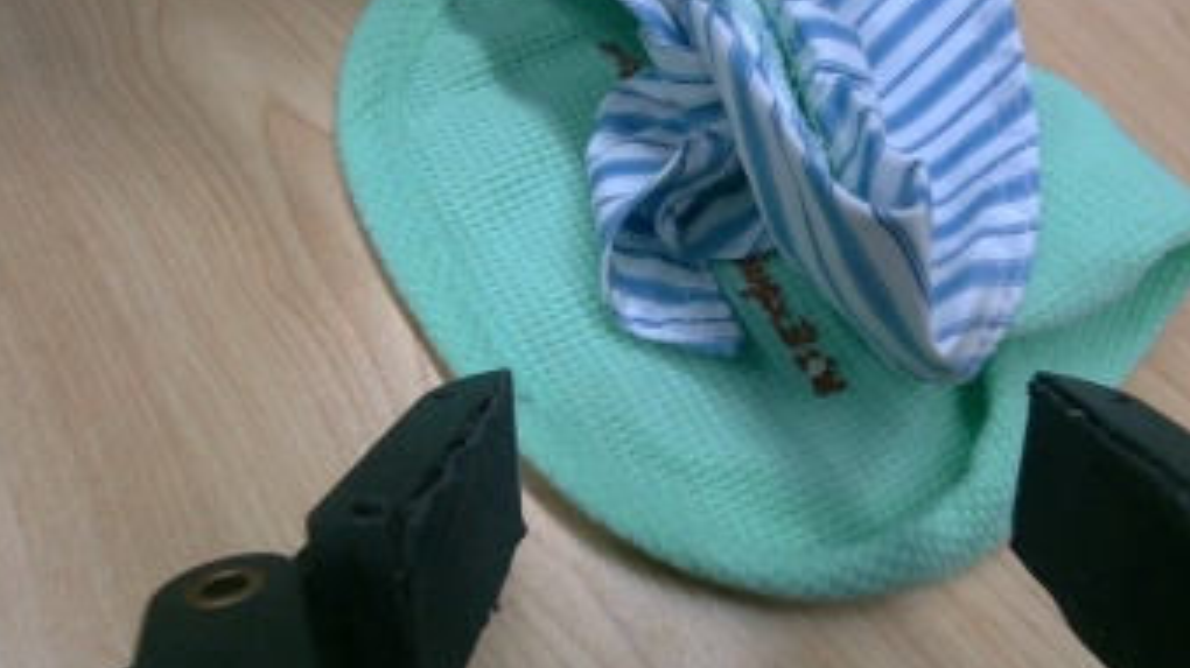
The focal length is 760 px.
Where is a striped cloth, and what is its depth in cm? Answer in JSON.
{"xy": [820, 134], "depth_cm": 11.5}
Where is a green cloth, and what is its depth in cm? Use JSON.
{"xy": [799, 494], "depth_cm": 13.2}
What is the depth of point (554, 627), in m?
0.117
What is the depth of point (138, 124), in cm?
14.5
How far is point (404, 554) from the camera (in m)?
0.062
